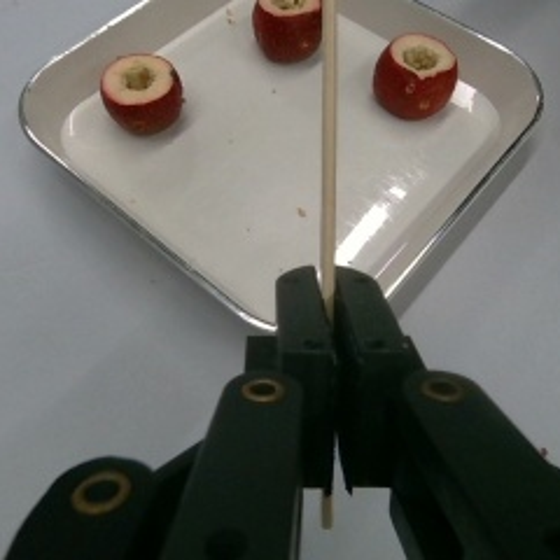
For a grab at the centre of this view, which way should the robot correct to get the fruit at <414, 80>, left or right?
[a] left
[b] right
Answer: b
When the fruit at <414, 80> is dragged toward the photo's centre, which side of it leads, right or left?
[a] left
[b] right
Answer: a
